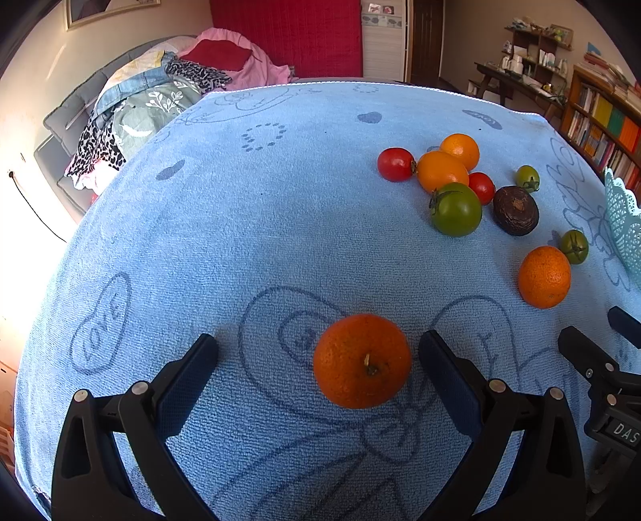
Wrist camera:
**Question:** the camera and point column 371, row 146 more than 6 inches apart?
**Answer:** yes

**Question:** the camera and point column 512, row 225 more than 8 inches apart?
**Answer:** no

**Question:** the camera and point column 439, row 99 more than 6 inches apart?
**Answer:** yes

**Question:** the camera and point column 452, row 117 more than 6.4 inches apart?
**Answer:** yes

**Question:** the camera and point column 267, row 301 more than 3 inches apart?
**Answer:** yes

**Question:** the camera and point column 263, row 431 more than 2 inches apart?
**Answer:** yes

